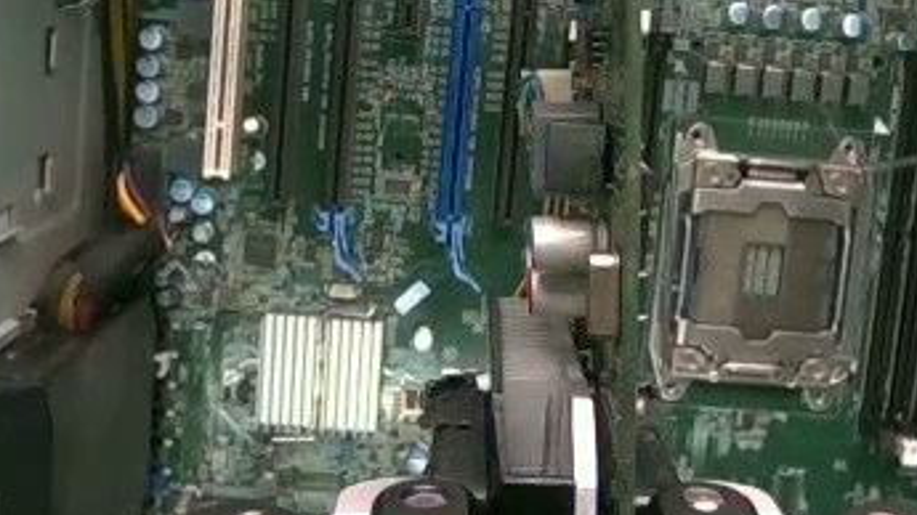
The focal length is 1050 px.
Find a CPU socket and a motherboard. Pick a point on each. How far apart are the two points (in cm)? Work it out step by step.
CPU socket: pixel (764, 234), depth ≈ 38.1 cm
Motherboard: pixel (373, 35), depth ≈ 37.2 cm
Difference across the image ≈ 15.8 cm
Depth difference = 38.1 − 37.2 = 0.9 cm
Straight-line distance = √(difference across the image² + depth difference²) = √(15.8² + 0.9²) = 15.8 cm
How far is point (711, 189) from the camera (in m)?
0.377
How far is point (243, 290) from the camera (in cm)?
37.7
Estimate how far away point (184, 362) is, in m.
0.379
